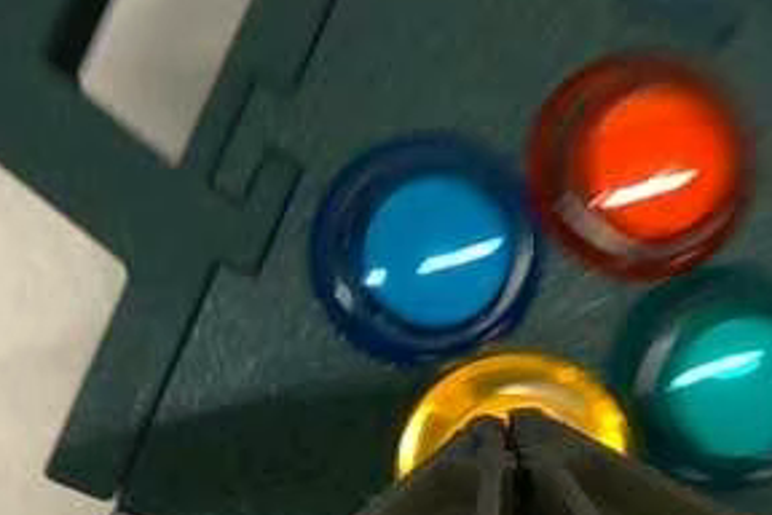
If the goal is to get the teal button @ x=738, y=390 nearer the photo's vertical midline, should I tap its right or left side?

right

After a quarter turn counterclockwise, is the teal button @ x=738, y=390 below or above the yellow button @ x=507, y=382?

above

